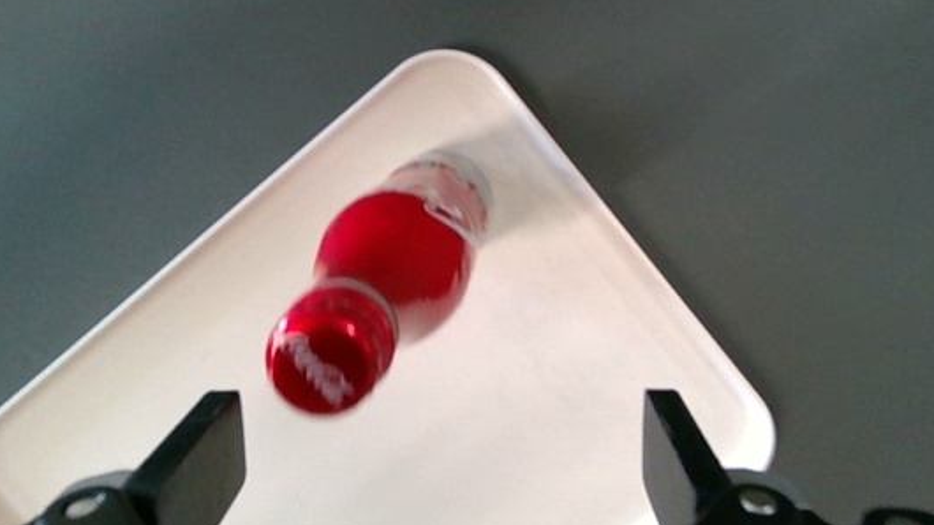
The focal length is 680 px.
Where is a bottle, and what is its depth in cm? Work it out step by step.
Location: (393, 258)
Endpoints: (328, 229), (427, 332)
Apparent span = sqrt((427 - 328)^2 + (332 - 229)^2) = 143 px
Physical span ≈ 4.7 cm
Distance = focal length * physical span / apparent span = 680 * 4.7 / 143 = 22.3 cm
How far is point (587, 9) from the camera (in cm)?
31.6
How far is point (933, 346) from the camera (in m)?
0.32
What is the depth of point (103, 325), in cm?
35.1
